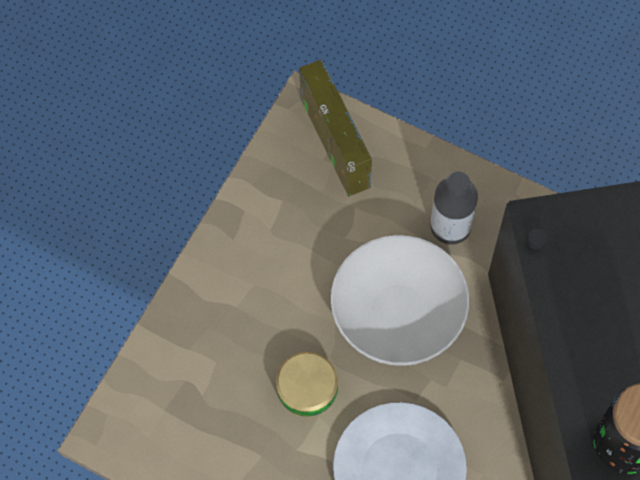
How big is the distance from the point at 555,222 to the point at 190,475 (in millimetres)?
598

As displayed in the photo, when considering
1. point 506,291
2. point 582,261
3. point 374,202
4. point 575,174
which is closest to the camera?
point 582,261

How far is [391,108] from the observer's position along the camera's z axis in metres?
2.95

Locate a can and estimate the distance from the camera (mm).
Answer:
[307,384], 1903 mm

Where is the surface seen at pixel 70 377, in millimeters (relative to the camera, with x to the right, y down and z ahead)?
(-488, 269, 2721)

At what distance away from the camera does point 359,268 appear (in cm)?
198.2

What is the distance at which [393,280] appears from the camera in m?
1.99

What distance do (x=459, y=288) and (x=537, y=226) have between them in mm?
225

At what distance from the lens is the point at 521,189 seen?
6.736ft

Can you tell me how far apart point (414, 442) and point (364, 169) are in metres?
0.39

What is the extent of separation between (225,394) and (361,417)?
193mm

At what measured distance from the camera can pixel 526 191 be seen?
6.731 ft

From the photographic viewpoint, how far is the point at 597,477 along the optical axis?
163.6 centimetres

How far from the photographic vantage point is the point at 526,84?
9.727 feet

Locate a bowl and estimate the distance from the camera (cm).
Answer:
(400, 300), 198.2 cm

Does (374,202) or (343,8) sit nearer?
(374,202)

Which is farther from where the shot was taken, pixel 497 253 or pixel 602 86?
pixel 602 86

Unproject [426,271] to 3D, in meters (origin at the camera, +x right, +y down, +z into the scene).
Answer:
(0.152, 0.045, 1.988)

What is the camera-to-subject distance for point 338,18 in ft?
9.96
